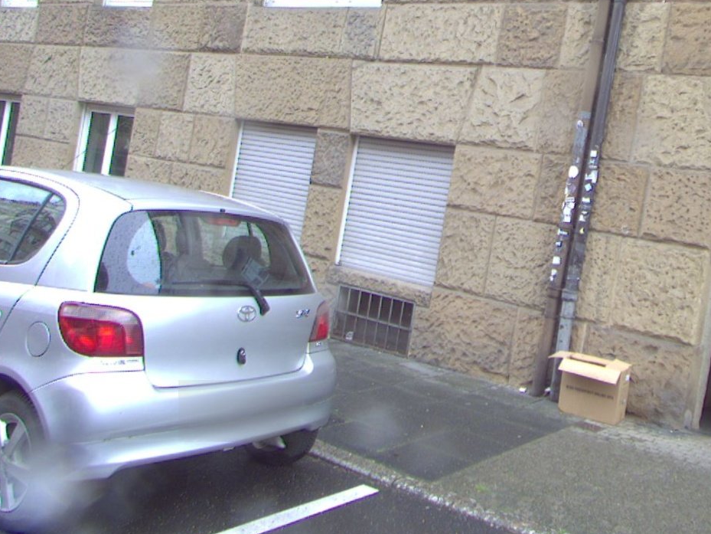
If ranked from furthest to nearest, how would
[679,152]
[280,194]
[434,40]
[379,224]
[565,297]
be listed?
[280,194] → [379,224] → [434,40] → [565,297] → [679,152]

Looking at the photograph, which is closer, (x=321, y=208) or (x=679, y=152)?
(x=679, y=152)

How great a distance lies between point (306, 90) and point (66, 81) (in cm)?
488

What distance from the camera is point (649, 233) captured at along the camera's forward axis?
6.07 m

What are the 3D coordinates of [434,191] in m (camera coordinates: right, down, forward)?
(0.81, -0.74, 7.73)

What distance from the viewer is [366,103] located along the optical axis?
26.8ft

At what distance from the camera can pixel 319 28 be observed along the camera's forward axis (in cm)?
869

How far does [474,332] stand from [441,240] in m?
0.99

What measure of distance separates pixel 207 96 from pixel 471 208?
4.25m

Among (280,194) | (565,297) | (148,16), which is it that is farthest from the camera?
(148,16)

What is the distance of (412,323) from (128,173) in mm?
7204

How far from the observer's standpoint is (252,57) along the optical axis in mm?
9403

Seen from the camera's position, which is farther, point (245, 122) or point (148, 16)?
point (148, 16)

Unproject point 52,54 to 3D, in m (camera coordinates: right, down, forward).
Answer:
(-4.50, -3.12, 12.34)

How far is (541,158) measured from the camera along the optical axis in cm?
680

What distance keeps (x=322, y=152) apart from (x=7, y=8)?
777 cm

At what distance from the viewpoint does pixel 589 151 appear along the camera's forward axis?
21.3ft

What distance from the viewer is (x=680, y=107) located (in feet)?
19.5

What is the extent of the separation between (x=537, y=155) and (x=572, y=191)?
0.62 m

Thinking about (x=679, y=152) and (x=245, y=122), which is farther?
(x=245, y=122)

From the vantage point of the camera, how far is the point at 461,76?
291 inches

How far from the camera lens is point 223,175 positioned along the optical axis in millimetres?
9660

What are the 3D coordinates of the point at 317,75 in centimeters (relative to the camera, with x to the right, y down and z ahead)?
(-40, -209, 870)
